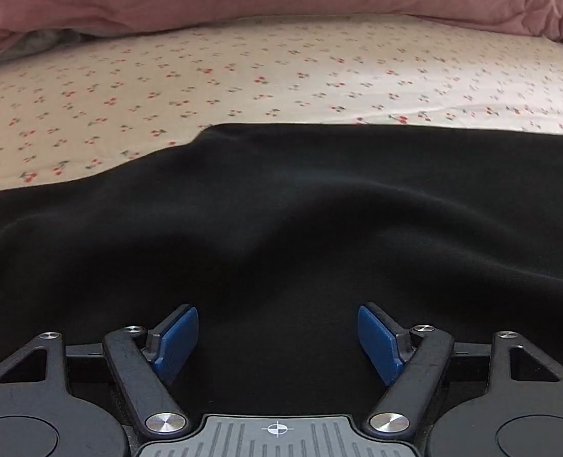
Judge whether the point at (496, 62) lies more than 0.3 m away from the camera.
Yes
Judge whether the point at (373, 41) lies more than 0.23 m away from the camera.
Yes
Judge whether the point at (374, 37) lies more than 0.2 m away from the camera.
Yes
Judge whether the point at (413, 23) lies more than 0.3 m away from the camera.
Yes
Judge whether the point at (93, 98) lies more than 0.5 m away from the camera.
No
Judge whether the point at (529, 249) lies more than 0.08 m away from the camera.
Yes
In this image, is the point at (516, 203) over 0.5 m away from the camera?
No
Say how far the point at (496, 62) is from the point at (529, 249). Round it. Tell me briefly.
Roughly 0.43 m in a straight line.
